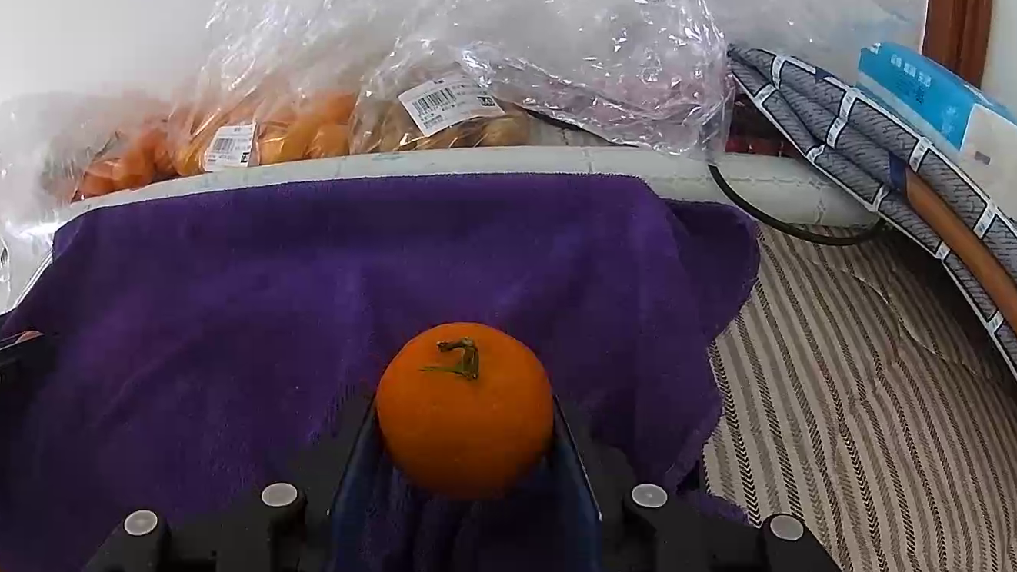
Is the orange at pixel (x=465, y=394) small enough across to fit a 2 cm opening?
(A) No
(B) Yes
A
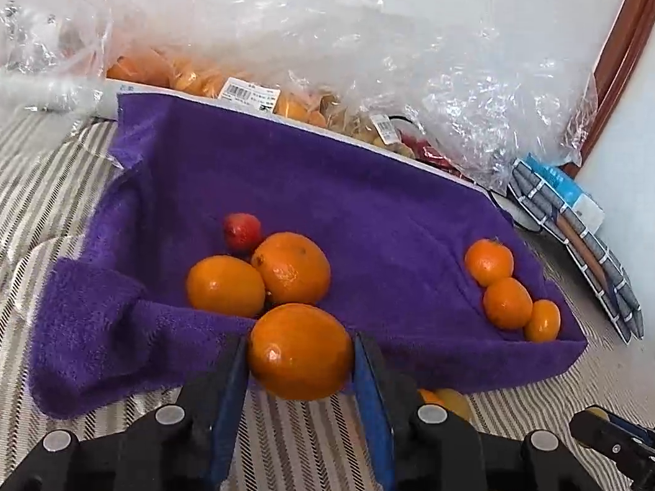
Is the small red fruit small enough across to fit a 0.9 cm opening?
(A) Yes
(B) No
B
